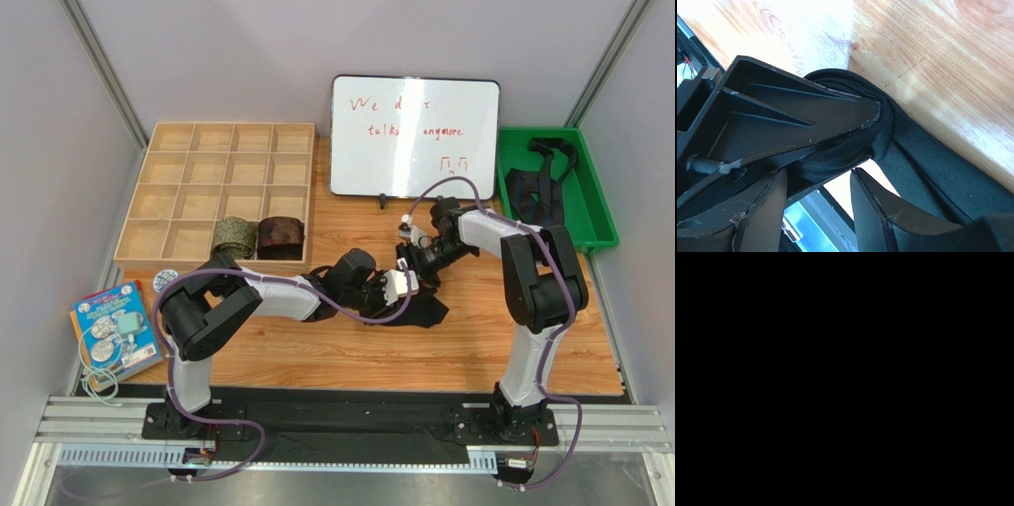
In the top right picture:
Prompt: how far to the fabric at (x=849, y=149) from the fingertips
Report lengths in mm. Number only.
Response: 21

